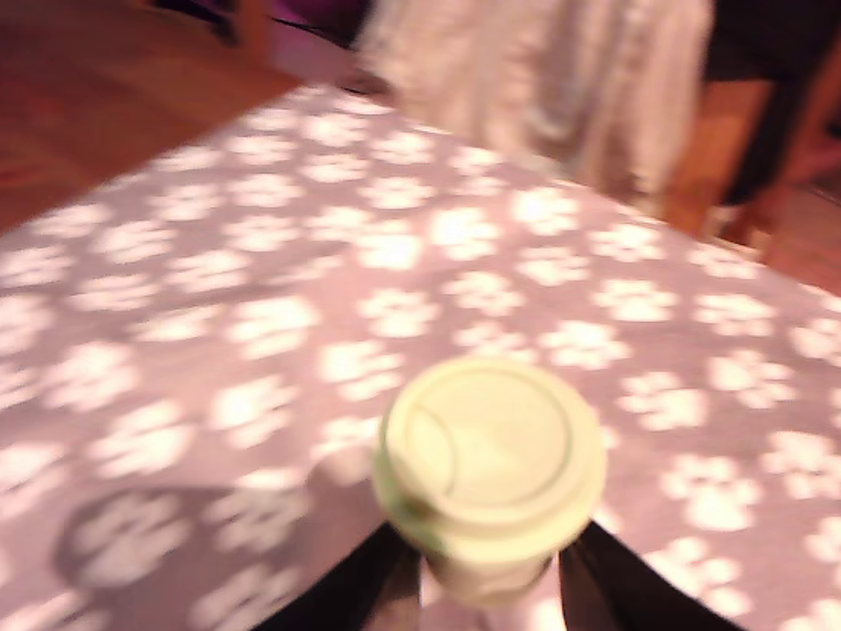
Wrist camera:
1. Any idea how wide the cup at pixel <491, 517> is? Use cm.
3.3 cm.
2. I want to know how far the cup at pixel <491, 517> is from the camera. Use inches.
3.6 in.
